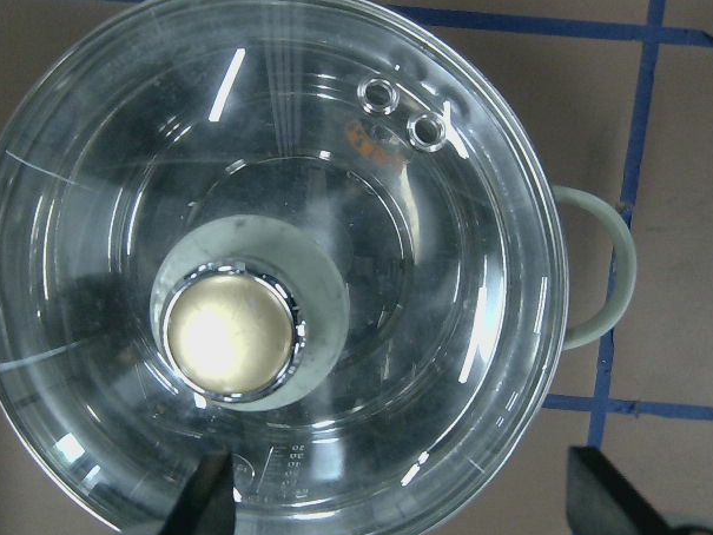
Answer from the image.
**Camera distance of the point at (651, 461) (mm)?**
around 370 millimeters

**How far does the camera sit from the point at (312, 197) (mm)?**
around 315 millimeters

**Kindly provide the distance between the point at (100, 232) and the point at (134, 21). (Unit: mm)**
around 109 millimeters

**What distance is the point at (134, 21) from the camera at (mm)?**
around 209 millimeters

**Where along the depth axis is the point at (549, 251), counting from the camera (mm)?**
around 222 millimeters

